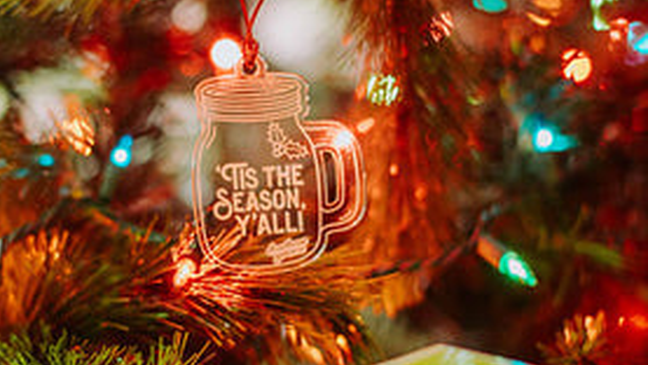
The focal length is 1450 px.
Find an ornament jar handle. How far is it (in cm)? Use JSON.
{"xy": [342, 174], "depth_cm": 54.3}
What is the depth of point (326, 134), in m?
0.537
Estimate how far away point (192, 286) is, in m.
0.555
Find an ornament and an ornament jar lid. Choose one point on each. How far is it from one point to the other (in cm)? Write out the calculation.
Ornament: at (270, 174), depth ≈ 53.0 cm
Ornament jar lid: at (251, 97), depth ≈ 52.7 cm
Difference across the image ≈ 2.9 cm
Depth difference = 53.0 − 52.7 = 0.3 cm
Total distance = √(difference across the image² + depth difference²) = √(2.9² + 0.3²) = 2.9 cm
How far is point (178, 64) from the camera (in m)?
0.697
